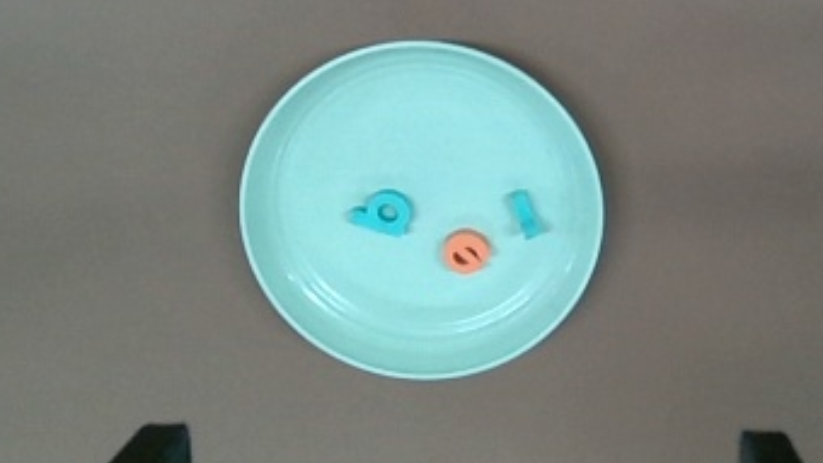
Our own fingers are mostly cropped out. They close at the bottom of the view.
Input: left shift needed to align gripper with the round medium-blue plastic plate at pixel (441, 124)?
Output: yes
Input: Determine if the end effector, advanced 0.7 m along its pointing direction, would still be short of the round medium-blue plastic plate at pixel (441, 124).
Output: no
